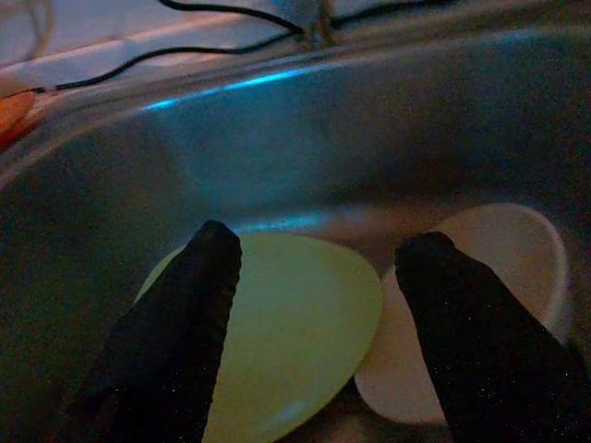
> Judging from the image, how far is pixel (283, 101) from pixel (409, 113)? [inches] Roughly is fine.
4
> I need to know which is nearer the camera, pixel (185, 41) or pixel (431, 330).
pixel (431, 330)
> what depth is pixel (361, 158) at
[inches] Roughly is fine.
13
